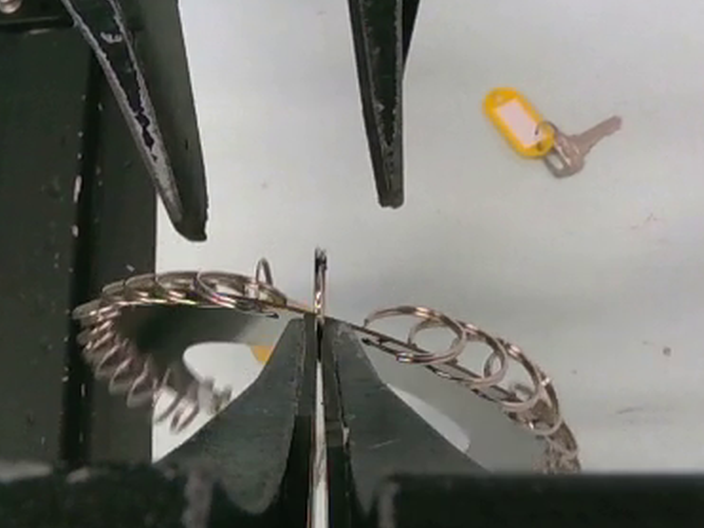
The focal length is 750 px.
### How far back from the lens is point (238, 61)?
about 42.3 cm

### How big is the depth gap between point (355, 240) and point (173, 149)?
about 23.9 cm

### ok so point (260, 413) and point (336, 238), which one is further away from the camera in this shot
point (336, 238)

### So how far away from us is point (310, 424) in this picture?
about 9.6 cm

### How far is point (238, 61) located from point (310, 424)?
about 35.9 cm

